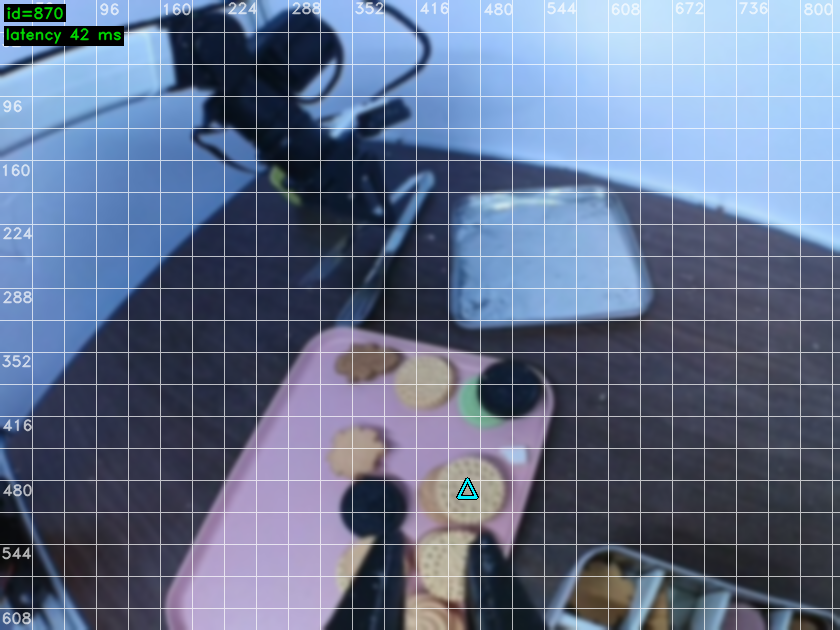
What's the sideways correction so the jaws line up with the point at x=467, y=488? Maybe 2.5 centimetres right.
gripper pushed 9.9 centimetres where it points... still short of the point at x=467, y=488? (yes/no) Yes.
